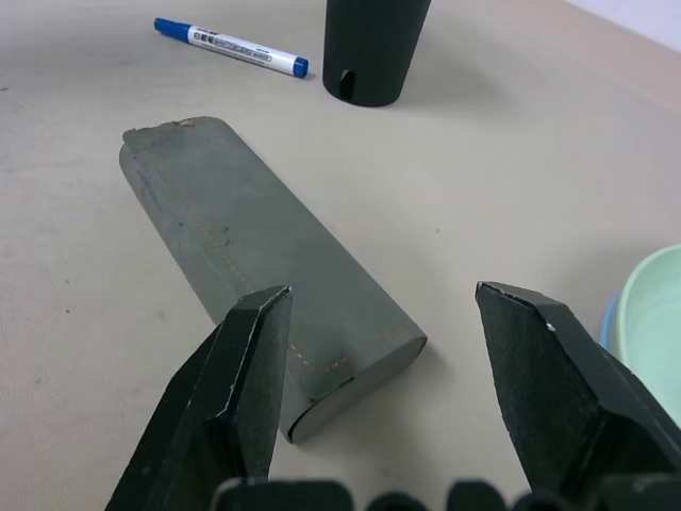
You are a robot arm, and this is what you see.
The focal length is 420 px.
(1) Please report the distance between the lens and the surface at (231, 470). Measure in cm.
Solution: 6.6
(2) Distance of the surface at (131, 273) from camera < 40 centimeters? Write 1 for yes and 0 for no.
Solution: 1
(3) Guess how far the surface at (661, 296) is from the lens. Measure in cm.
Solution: 17.9
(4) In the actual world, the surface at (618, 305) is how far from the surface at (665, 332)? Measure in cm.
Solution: 6.0
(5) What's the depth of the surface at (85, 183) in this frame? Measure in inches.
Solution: 7.9
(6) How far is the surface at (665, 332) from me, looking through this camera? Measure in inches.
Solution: 7.0
